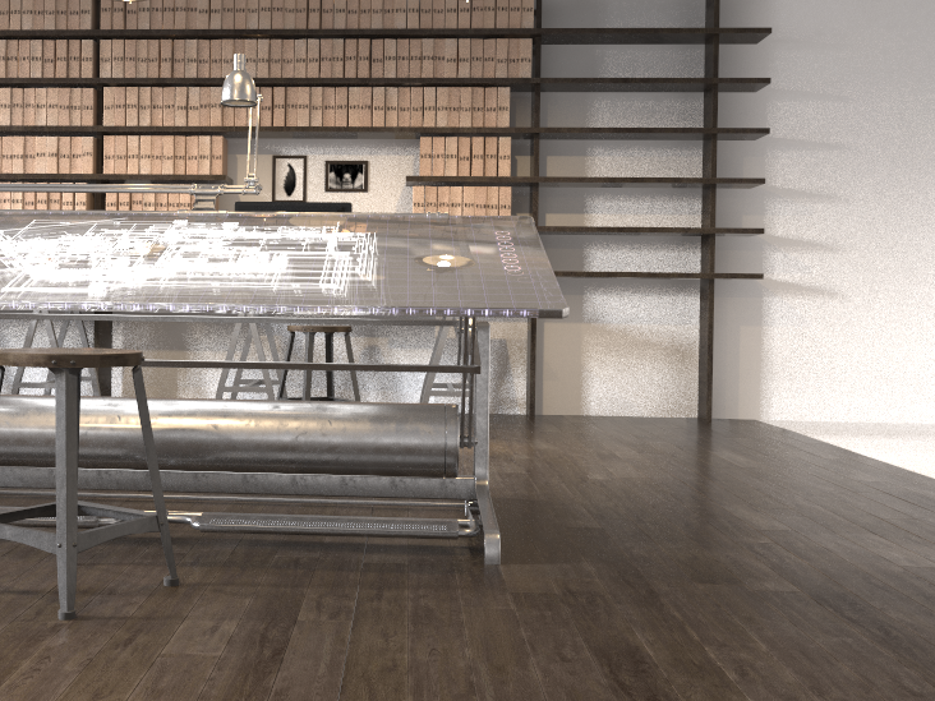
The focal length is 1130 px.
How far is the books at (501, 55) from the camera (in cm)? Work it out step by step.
Edges: (502, 38), (502, 78)
Real span ≈ 22.4 cm
Span in pixels = 78 - 38 = 40 px
Depth = focal length × real span / span in pixels = 1130 × 22.4 / 40 = 632.8 cm
